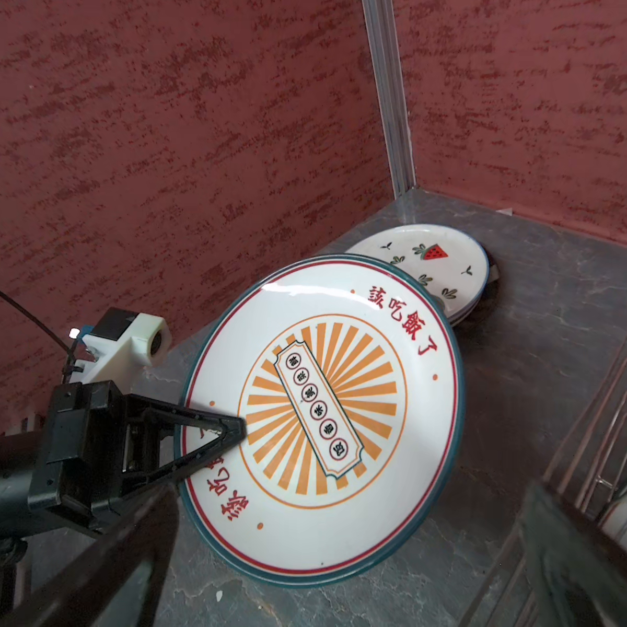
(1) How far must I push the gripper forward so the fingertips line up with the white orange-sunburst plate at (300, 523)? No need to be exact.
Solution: 7 cm.
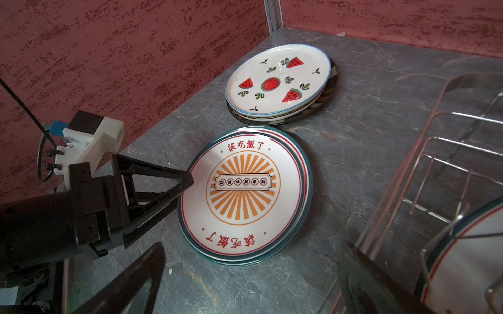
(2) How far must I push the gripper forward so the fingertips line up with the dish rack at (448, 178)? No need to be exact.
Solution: 11 cm.
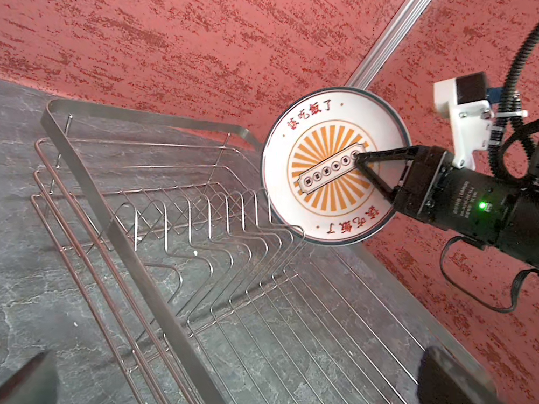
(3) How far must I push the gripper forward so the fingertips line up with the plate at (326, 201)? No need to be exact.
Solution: 31 cm.
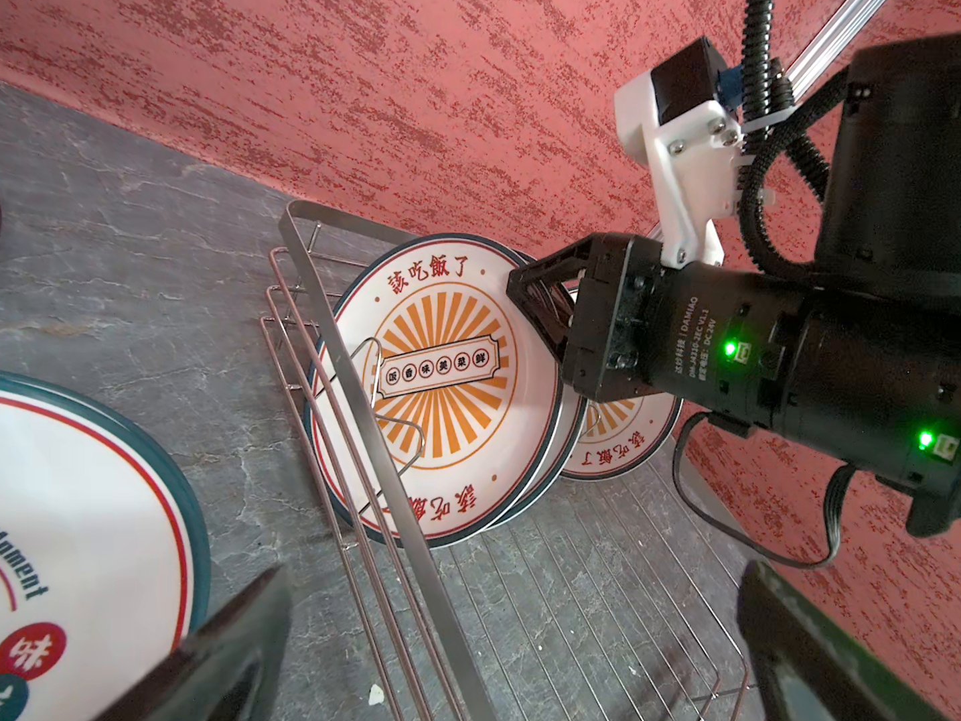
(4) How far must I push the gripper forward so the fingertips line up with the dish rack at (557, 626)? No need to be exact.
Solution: 15 cm.
